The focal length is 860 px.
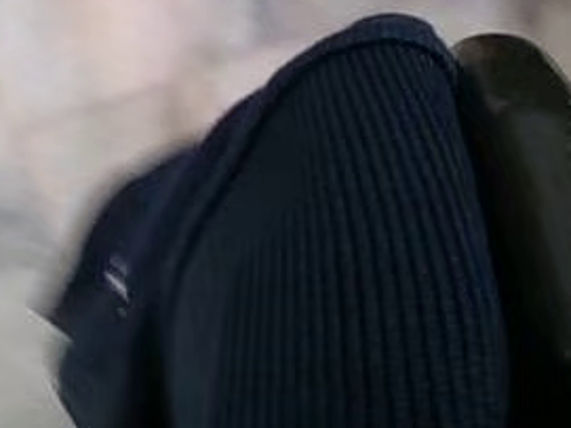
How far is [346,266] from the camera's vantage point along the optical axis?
0.207 ft

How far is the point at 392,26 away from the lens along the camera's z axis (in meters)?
0.081

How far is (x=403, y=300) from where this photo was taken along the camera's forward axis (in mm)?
61

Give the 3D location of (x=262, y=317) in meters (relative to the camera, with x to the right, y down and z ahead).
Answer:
(-0.002, 0.008, 0.066)

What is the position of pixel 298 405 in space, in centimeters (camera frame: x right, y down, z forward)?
(0.1, 1.3, 6.3)

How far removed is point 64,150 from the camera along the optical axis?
2.658 feet

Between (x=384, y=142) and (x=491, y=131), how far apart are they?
0.46 inches

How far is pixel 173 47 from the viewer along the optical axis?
2.804 ft

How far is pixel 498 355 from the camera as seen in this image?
63 mm

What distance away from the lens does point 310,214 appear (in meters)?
0.068

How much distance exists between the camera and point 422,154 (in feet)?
0.223

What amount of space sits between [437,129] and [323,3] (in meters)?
0.855

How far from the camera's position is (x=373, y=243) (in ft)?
0.208

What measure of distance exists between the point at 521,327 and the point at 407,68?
0.025m

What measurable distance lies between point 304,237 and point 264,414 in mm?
13

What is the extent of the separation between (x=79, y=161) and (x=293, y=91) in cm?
75.6

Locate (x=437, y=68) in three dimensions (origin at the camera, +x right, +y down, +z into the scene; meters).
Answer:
(0.014, -0.014, 0.078)

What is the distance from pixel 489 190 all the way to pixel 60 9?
33.03 inches
